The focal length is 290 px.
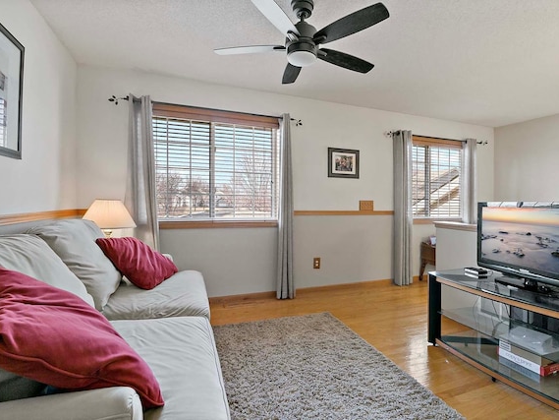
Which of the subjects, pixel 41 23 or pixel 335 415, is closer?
pixel 335 415

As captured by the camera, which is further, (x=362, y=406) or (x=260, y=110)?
(x=260, y=110)

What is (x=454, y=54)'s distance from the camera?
2.45m

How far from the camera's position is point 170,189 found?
3132mm

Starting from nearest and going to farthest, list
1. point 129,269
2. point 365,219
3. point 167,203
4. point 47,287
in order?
point 47,287
point 129,269
point 167,203
point 365,219

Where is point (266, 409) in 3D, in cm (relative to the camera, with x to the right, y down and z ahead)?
(-6, 104, 152)

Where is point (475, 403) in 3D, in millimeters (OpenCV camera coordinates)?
(1090, 1072, 1573)

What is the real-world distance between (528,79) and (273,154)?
9.01 ft

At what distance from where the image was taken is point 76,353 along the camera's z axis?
753 millimetres

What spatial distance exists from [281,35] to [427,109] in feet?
8.31

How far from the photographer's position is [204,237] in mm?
3190

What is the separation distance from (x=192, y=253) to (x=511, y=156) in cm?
495

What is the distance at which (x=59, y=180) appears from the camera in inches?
96.5

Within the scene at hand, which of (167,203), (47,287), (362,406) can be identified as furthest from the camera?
(167,203)

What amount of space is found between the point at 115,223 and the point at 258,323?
151 cm

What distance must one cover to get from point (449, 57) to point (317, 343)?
2668 mm

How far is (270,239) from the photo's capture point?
11.2 feet

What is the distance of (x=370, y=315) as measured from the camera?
9.38 feet

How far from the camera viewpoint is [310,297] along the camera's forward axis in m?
3.42

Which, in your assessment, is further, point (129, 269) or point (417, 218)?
point (417, 218)

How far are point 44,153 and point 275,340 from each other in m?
2.24

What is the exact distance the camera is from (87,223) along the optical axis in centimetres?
209

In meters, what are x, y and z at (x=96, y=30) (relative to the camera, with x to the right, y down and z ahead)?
(-1.39, -1.37, 2.25)
